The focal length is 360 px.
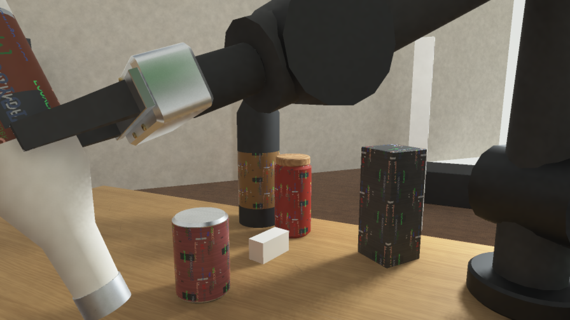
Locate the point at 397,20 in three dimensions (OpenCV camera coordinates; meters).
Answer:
(0.102, -0.127, 0.328)

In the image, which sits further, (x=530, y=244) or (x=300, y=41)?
(x=530, y=244)

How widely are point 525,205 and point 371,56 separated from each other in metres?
0.273

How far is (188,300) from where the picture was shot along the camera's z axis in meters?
0.466

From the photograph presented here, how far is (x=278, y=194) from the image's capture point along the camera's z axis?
2.215 feet

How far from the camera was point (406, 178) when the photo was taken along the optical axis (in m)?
0.554

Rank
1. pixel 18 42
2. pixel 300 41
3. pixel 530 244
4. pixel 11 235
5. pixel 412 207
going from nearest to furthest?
1. pixel 18 42
2. pixel 300 41
3. pixel 530 244
4. pixel 412 207
5. pixel 11 235

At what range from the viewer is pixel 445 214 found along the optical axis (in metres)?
2.675

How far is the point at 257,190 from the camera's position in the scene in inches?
28.51

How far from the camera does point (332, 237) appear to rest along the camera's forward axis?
687 millimetres

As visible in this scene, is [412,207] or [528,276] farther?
[412,207]

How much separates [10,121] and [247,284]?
15.35 inches

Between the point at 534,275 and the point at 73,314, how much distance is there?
22.29 inches

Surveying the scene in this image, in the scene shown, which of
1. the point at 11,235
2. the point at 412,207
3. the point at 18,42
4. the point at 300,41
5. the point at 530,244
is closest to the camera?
the point at 18,42

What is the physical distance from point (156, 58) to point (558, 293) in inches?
19.84

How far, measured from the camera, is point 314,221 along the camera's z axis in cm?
77.8

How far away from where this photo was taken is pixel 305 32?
0.928 ft

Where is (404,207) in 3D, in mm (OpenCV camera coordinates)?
(187, 74, 562)

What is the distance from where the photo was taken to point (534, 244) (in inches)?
17.03

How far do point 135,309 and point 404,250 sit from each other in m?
0.401

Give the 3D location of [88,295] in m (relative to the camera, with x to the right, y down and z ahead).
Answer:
(-0.120, 0.083, 0.220)

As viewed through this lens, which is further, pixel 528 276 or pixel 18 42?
pixel 528 276

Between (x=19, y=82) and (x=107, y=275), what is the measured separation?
0.125m
